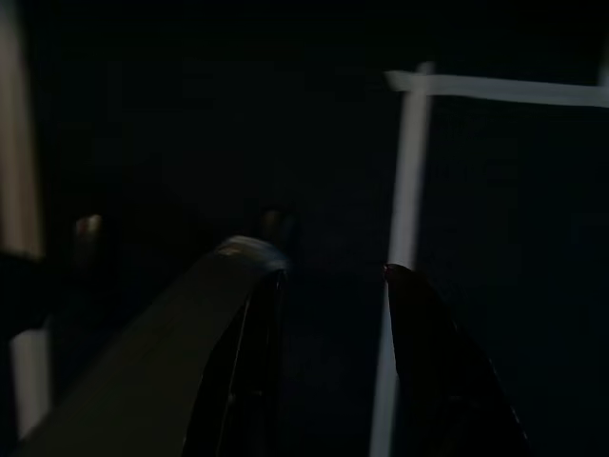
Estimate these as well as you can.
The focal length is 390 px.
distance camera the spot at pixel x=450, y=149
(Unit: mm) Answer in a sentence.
From the lens, the spot at pixel x=450, y=149 is about 652 mm away.

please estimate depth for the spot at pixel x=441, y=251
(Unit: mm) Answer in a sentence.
The spot at pixel x=441, y=251 is at a depth of 678 mm.

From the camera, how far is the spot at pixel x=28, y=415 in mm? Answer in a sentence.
From the look of it, the spot at pixel x=28, y=415 is 717 mm from the camera.

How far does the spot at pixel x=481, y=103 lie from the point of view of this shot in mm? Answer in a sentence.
Measured from the camera, the spot at pixel x=481, y=103 is 642 mm away.

